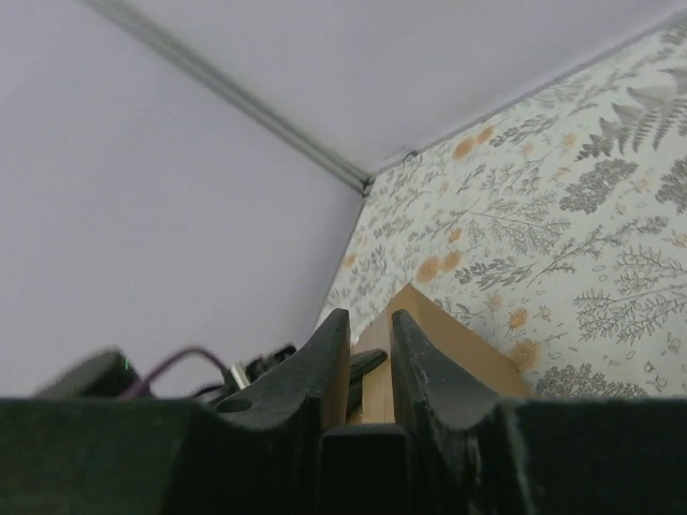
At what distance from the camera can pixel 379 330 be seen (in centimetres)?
35.9

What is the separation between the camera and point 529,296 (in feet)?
1.379

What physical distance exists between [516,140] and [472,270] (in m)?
0.184

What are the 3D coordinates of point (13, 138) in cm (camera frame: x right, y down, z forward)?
(-46.2, -16.7, 67.8)

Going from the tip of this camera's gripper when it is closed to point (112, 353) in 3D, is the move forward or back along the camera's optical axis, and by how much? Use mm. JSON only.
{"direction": "forward", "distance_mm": 165}

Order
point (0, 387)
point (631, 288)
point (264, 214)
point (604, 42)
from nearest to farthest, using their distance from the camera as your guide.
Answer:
point (631, 288) < point (604, 42) < point (0, 387) < point (264, 214)

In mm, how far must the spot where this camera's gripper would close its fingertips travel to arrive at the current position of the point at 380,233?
598

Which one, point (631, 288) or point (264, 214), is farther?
point (264, 214)

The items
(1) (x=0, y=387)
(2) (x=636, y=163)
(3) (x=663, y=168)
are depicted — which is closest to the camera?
(3) (x=663, y=168)

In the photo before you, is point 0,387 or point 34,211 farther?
point 34,211

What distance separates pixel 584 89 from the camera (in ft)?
1.658

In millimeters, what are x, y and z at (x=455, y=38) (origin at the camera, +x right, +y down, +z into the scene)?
(145, -283, 591)

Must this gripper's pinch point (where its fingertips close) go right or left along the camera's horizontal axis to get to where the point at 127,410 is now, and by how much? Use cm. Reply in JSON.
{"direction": "left", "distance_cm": 2.4}

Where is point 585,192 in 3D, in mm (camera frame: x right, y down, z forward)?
(230, -62, 426)

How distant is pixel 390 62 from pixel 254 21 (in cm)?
21.0

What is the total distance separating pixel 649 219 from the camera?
0.356 meters

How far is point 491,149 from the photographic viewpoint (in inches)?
23.63

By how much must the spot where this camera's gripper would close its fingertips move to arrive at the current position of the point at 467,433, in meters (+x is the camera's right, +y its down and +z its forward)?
(0.002, -0.004, -0.109)

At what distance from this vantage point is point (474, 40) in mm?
583

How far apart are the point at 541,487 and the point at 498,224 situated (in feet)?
1.666

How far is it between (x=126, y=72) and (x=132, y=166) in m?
0.156

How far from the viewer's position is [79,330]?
2.240 ft

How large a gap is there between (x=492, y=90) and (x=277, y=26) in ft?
1.066

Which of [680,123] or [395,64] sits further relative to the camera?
[395,64]

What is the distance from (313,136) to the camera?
897 mm

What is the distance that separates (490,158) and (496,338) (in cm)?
26.8

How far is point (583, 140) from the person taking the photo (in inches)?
18.34
